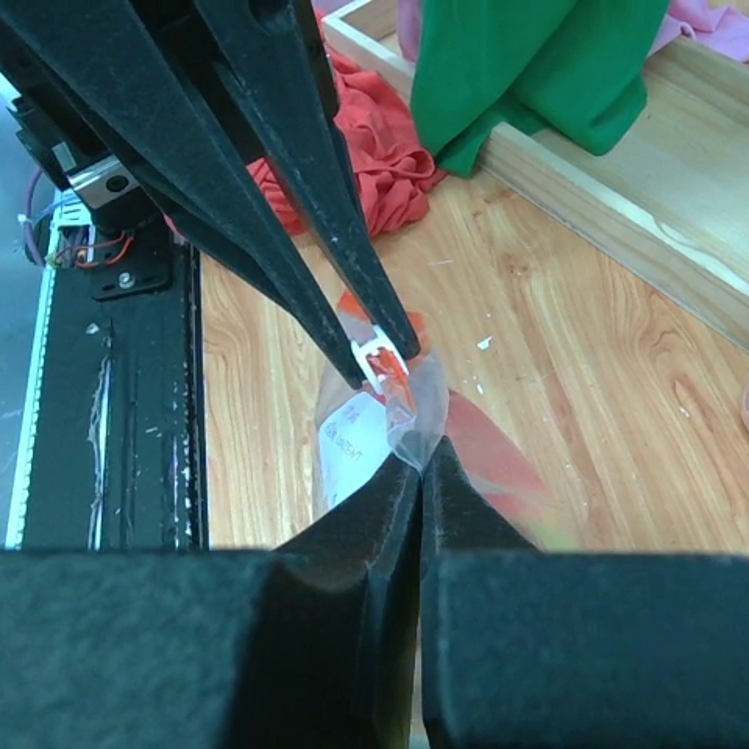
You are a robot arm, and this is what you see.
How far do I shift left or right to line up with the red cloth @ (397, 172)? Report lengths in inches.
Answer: Estimate: 1.7 in to the left.
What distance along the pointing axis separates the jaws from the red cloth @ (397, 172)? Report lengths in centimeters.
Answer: Roughly 39.7 cm ahead of the tips.
